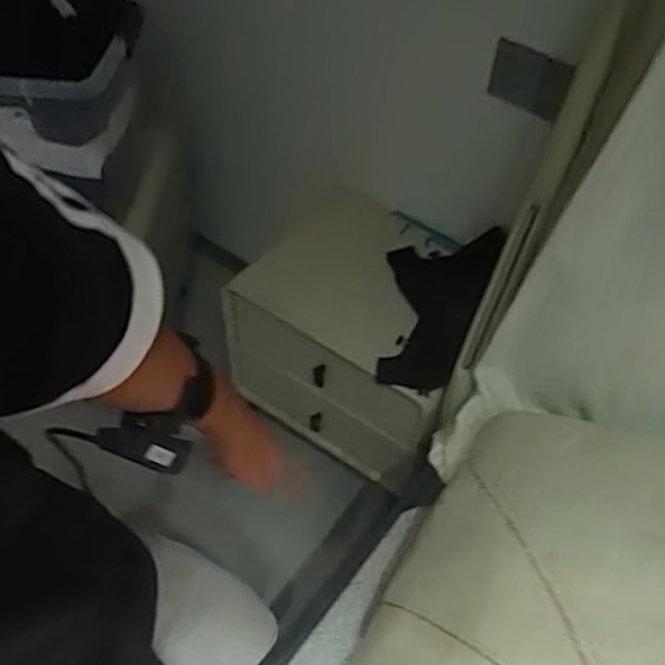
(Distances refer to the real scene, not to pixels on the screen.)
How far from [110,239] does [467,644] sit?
610mm

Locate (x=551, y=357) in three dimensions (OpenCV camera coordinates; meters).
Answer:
(0.329, 0.042, 1.039)

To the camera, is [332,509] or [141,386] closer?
[141,386]

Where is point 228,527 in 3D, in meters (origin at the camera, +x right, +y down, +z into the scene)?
(-0.228, 0.430, 1.468)

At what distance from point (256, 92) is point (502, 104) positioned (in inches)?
20.24

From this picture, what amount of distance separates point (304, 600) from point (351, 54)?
1.030m

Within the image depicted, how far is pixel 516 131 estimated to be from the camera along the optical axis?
4.071 ft

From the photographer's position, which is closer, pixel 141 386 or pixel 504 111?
pixel 141 386

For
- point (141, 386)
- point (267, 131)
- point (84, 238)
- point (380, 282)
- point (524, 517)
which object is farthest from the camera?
point (267, 131)

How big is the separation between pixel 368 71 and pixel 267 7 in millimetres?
201

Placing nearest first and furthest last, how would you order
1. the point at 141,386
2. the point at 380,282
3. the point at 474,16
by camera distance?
the point at 141,386 → the point at 474,16 → the point at 380,282

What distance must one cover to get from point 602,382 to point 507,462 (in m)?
0.187

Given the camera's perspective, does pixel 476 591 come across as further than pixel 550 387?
No

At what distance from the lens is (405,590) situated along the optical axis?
83.8 cm

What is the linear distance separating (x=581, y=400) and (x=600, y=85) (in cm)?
43.7

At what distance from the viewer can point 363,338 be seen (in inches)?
50.34

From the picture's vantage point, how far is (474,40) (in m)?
1.159

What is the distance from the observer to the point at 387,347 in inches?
49.70

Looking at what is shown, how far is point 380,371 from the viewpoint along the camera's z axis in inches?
48.71

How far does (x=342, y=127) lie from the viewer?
4.703 feet

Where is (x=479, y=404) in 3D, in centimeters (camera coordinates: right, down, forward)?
(24.1, 12.1, 111.8)

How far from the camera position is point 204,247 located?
1905 millimetres

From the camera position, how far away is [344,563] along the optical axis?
4.681ft
